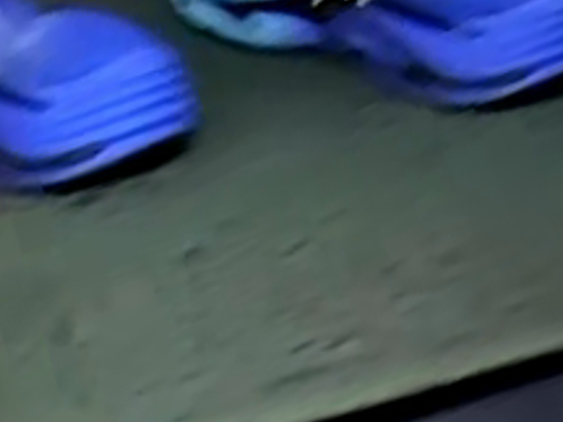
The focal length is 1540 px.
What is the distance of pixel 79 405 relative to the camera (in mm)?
377

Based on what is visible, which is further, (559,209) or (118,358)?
(559,209)

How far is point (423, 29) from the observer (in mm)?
555

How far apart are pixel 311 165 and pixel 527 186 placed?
0.069 metres

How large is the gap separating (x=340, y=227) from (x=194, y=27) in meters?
0.180

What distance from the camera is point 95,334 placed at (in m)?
0.405

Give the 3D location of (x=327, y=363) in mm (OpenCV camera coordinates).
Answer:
(12, 39, 396)

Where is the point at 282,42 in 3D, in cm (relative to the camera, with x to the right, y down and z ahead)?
(0.0, -6.4, 58.8)

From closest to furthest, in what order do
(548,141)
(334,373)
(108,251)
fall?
(334,373), (108,251), (548,141)

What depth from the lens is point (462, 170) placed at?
496 mm

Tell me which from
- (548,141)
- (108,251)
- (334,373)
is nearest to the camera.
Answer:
(334,373)

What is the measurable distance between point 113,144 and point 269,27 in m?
0.130

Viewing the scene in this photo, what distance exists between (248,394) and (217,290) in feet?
0.158

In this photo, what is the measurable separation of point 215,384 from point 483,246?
0.329 feet

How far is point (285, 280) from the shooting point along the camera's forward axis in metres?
0.430

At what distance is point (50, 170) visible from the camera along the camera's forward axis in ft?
1.566

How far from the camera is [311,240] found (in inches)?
17.74

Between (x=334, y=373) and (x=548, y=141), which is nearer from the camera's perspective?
(x=334, y=373)

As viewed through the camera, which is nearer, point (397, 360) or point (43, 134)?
point (397, 360)

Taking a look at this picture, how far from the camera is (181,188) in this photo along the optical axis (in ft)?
1.588

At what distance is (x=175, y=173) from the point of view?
0.497 metres

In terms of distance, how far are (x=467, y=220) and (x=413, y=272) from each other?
3.5cm

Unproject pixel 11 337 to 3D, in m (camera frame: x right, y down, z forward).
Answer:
(-0.071, 0.033, 0.405)
